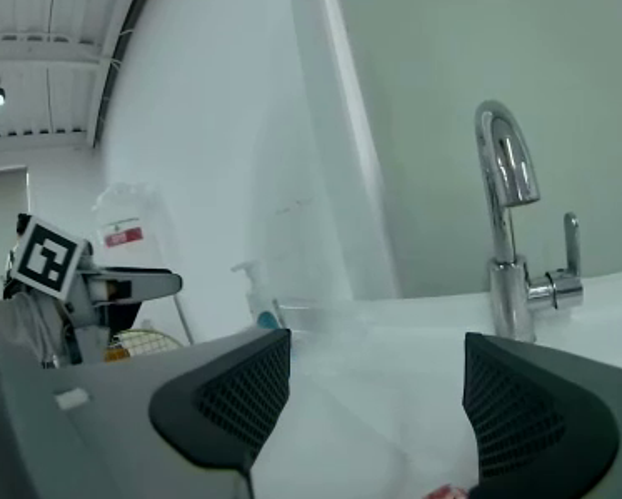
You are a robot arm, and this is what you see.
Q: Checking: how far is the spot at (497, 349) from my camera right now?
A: I'd estimate 6.3 centimetres.
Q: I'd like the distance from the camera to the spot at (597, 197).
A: Roughly 23.8 centimetres from the viewpoint.
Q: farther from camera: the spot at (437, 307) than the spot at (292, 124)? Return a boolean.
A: False
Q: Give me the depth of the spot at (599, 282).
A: Around 17.7 centimetres.
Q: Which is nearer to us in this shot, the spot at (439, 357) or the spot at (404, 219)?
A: The spot at (439, 357) is nearer the lens.
